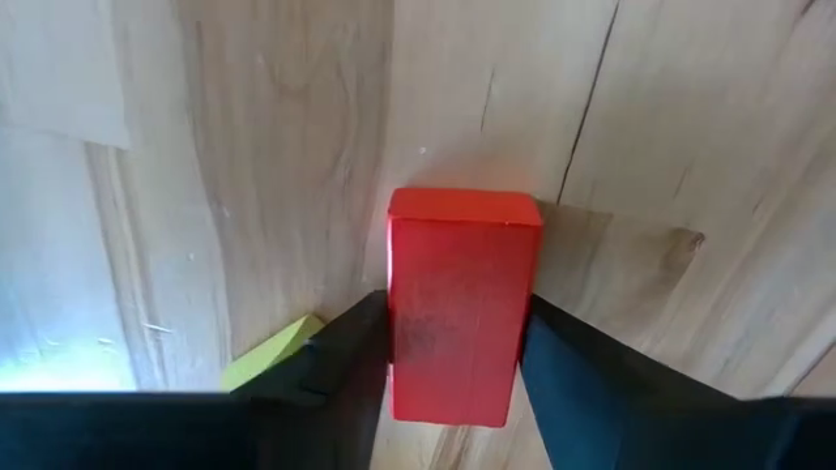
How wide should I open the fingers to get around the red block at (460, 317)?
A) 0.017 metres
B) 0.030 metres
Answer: B
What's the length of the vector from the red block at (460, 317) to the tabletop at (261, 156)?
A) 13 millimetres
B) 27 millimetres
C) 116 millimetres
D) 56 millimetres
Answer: D
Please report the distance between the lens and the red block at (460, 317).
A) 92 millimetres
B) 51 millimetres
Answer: A
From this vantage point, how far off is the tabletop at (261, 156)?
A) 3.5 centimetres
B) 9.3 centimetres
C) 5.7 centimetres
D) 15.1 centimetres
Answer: B
